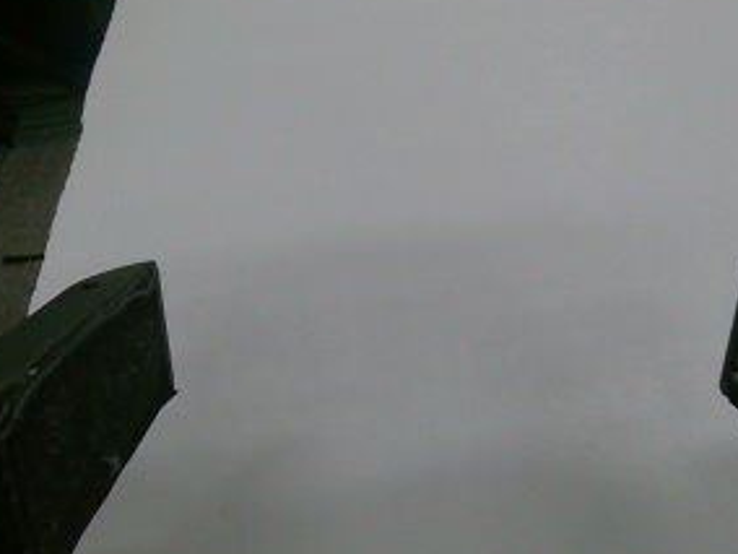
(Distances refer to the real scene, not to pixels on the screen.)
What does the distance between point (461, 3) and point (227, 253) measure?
14.8 centimetres

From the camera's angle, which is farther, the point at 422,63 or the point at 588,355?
the point at 422,63

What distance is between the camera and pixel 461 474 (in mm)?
122

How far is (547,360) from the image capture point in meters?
0.138

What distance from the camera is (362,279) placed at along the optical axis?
15.6cm

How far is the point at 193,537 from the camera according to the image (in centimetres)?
11.7

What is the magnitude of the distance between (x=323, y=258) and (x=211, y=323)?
0.035 m

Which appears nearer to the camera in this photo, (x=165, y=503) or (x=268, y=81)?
(x=165, y=503)

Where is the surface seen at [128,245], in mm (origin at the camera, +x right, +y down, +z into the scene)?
(-71, -9, 169)

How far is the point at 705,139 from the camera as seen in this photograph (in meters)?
0.177

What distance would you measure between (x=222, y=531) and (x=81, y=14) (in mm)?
752

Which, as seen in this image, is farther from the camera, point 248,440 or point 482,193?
point 482,193

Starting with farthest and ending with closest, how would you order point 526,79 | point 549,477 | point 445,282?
point 526,79 > point 445,282 > point 549,477

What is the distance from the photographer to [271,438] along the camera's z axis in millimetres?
130

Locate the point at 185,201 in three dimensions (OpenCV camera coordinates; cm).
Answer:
(-5.7, -2.3, 17.7)

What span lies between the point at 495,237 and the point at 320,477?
3.19 inches

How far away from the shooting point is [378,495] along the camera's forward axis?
12.1 cm

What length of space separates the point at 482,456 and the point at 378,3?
190 millimetres

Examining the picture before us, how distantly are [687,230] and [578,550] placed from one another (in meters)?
0.096

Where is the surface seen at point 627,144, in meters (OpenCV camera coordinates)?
(0.083, -0.043, 0.178)

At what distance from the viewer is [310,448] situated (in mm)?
128

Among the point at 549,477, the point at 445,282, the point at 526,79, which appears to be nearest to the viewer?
the point at 549,477

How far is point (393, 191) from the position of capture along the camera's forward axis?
0.174 metres
